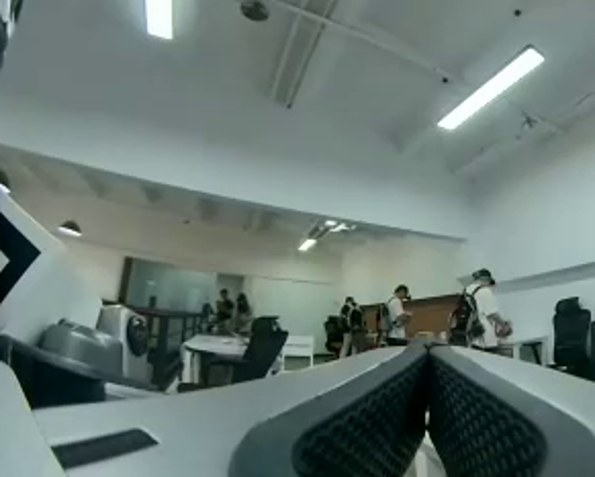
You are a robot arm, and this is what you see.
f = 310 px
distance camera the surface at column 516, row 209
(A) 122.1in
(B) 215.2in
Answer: (A)
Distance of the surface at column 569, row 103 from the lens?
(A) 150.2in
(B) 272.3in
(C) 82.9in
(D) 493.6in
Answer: (C)
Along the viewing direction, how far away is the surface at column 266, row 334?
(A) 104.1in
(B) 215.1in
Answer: (A)
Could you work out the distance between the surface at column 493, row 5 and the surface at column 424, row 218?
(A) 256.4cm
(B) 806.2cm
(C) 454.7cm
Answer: (A)
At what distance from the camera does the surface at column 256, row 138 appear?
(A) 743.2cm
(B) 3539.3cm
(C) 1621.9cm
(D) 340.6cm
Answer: (D)
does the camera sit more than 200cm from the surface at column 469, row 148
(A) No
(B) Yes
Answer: (B)
